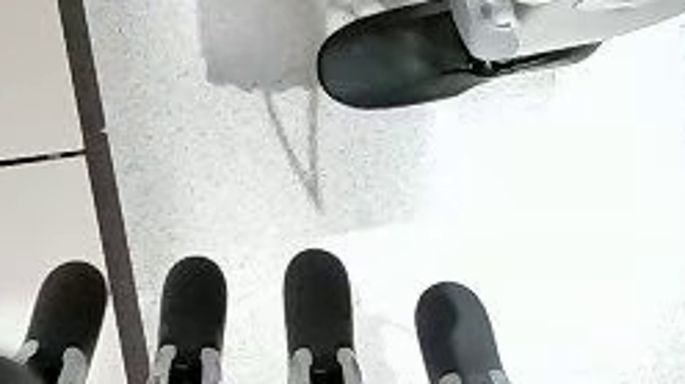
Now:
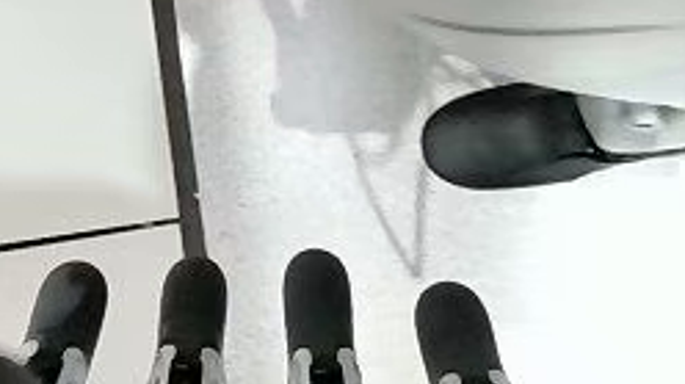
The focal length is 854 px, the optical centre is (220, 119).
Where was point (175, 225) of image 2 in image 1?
[81, 157]
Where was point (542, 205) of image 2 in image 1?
[432, 123]
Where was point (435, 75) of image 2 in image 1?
[325, 2]
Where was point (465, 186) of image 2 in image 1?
[357, 106]
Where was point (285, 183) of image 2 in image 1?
[189, 114]
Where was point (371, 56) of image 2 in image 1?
out of view
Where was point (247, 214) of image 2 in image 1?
[154, 145]
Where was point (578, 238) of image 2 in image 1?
[462, 150]
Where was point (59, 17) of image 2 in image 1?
out of view
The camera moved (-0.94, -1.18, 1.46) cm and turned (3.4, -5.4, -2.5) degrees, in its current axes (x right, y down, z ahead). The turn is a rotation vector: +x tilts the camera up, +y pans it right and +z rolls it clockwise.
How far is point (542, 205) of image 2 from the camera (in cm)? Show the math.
Same point in image 1: (432, 123)
Lens distortion: small
Without the rotation = (432, 123) rotated by (-3.4, 5.4, 2.5) degrees = (519, 186)
Shift in x = 519 − 542 = -23 px
Pixels from centre = 519 − 220 = 299 px
Depth = (focal length × move right − pixels from centre × move ahead) / shift = (854 × (-0.94) − 299 × 1.46) / (-23) = (-802.76 − 436.54) / (-23) = -1239.3 / (-23) = 53.9 cm
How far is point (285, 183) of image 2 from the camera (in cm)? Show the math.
Same point in image 1: (189, 114)
Lens distortion: small
Without the rotation = (189, 114) rotated by (-3.4, 5.4, 2.5) degrees = (269, 165)
Shift in y = 165 − 183 = -18 px
Pixels from centre = 165 − 119 = 46 px
Depth = (focal length × move down − pixels from centre × move ahead) / shift = (854 × (-1.18) − 46 × 1.46) / (-18) = (-1007.72 − 67.16) / (-18) = -1074.88 / (-18) = 59.7 cm
